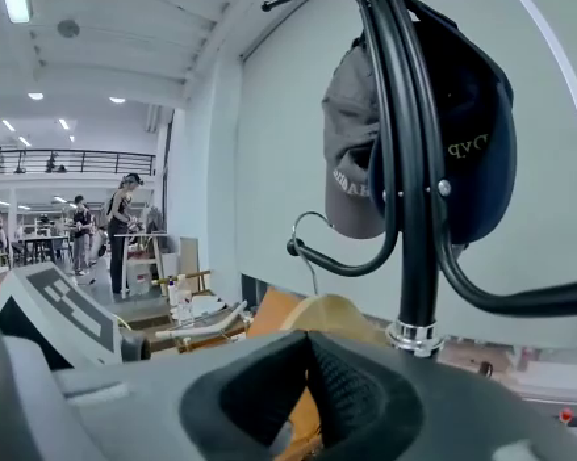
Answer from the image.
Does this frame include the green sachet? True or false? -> False
